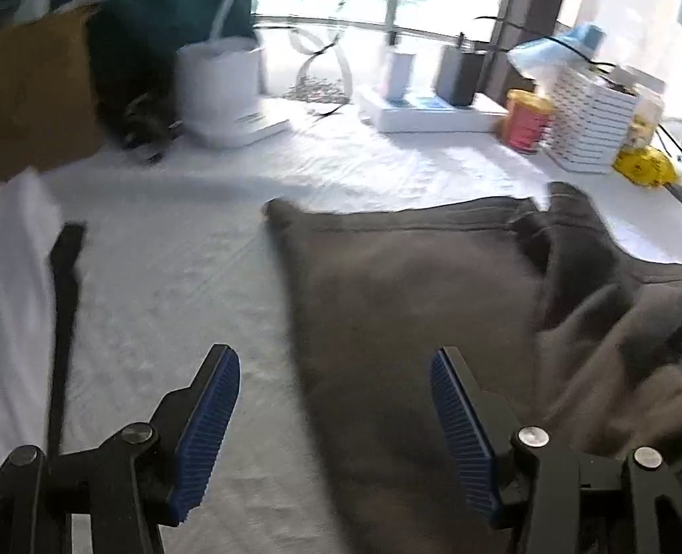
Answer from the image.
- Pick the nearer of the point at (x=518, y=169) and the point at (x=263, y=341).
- The nearer one is the point at (x=263, y=341).
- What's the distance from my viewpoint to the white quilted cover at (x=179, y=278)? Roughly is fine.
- Somewhere near 227 mm.
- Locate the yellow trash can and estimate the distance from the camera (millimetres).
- I'd need a view that shows the yellow trash can, and this one doesn't.
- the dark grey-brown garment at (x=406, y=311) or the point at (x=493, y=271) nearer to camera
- The closer one is the dark grey-brown garment at (x=406, y=311).
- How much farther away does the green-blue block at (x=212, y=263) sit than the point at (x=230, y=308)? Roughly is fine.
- I can't see the green-blue block here.
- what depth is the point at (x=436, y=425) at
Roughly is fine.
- The depth is 173 mm.
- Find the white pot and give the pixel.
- (x=223, y=92)
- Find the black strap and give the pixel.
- (x=66, y=291)
